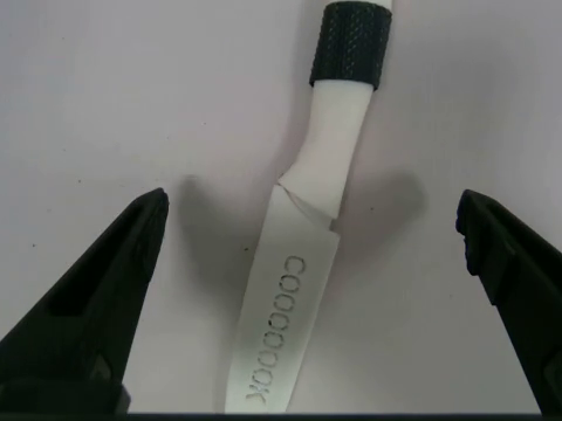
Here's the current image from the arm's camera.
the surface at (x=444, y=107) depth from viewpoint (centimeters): 12.4
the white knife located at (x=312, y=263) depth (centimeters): 12.7
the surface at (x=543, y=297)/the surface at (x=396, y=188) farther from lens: surface at (x=396, y=188)
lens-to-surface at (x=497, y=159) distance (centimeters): 12.6
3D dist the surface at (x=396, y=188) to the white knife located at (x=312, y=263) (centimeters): 3.8
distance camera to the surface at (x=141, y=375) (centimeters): 13.8
